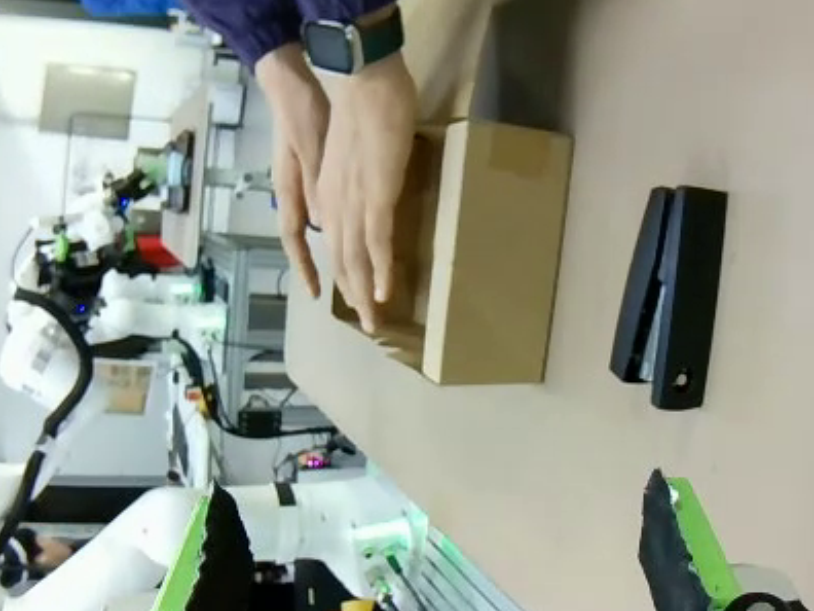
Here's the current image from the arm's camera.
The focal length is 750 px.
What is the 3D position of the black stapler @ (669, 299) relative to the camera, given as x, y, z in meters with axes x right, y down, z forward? [0.127, 0.010, 0.384]
